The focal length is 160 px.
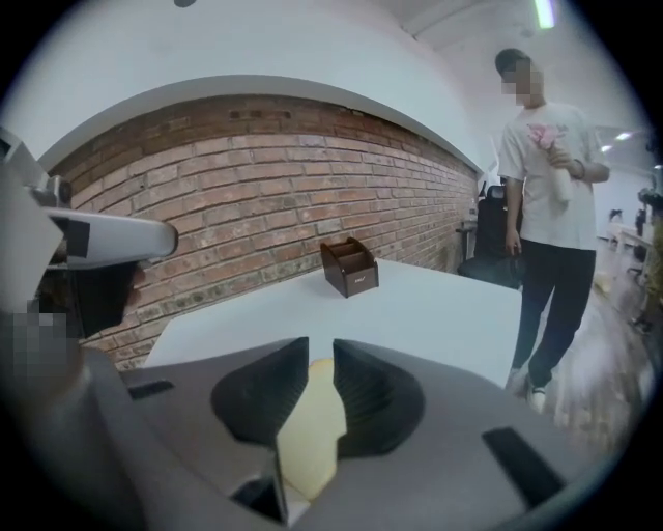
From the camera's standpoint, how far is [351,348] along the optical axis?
9.0 centimetres

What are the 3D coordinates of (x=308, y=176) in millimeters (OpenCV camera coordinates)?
(-71, -319, 527)

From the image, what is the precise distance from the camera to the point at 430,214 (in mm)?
985

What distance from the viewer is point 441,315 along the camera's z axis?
24.9 cm

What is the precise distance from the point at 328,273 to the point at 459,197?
176.6 cm

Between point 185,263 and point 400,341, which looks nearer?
point 400,341

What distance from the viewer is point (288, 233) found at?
532 mm

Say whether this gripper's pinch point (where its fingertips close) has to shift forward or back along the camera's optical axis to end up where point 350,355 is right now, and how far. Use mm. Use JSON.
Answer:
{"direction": "back", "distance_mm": 21}

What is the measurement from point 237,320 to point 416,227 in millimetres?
1048

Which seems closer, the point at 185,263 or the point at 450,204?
the point at 185,263

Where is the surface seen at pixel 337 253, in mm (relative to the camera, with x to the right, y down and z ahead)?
(26, -29, 425)

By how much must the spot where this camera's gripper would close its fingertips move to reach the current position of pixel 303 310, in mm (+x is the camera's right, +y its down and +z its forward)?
(-52, 58, 257)

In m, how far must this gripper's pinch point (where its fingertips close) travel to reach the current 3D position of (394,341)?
0.184

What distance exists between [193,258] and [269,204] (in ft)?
0.980

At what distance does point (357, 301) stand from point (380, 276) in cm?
13.8

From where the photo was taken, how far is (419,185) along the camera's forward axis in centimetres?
86.8

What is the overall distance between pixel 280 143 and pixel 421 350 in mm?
678

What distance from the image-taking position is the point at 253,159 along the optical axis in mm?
425

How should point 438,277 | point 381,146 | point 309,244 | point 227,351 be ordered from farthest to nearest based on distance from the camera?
point 381,146, point 309,244, point 438,277, point 227,351

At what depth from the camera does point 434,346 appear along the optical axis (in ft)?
0.647

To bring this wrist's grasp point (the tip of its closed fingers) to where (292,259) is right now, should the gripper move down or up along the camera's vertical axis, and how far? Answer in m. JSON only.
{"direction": "up", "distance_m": 0.069}

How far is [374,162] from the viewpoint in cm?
66.1

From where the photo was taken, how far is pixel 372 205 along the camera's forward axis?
2.287 ft

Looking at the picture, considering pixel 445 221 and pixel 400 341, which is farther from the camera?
pixel 445 221

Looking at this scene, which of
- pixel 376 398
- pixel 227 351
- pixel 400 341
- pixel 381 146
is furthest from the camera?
pixel 381 146

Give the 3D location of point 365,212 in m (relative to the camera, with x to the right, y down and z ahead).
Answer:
(0.170, -0.236, 0.680)

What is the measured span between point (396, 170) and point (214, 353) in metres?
1.041
